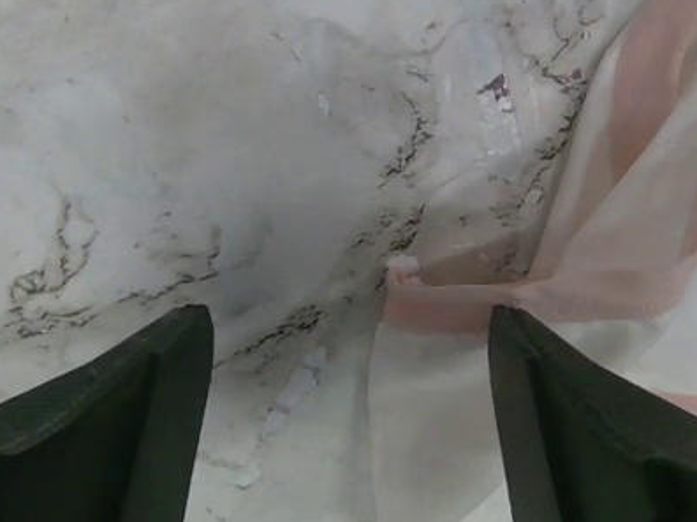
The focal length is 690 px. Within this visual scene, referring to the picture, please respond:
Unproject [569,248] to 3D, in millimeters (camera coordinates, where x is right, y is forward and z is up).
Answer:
(52, 160, 3)

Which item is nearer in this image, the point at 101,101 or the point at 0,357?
the point at 101,101

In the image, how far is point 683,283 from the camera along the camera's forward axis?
0.153 m

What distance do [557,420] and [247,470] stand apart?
0.364 ft

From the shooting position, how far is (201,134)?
14.8 cm

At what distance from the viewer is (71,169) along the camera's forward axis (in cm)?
14.8

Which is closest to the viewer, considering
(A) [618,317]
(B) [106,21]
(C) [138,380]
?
(C) [138,380]

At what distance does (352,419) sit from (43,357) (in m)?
0.077

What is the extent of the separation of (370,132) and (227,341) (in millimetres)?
61

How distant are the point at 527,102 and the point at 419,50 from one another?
0.091ft

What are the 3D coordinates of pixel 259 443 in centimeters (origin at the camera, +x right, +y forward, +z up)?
(-2.3, 18.2, -4.8)

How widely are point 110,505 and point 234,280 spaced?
7.3cm

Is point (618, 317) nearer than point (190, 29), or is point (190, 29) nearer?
point (190, 29)

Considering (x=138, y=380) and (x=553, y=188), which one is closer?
(x=138, y=380)

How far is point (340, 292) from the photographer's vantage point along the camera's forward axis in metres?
0.167

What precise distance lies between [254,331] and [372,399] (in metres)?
0.036

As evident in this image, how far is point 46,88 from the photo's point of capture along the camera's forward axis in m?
0.140

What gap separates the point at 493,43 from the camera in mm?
147

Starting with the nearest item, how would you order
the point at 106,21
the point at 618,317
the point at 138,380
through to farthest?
the point at 138,380 → the point at 106,21 → the point at 618,317

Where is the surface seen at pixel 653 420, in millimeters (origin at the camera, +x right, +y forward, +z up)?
(37, 83, -20)

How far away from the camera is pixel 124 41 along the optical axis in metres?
0.138

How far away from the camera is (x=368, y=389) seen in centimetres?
17.8

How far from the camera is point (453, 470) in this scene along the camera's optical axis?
0.609 ft
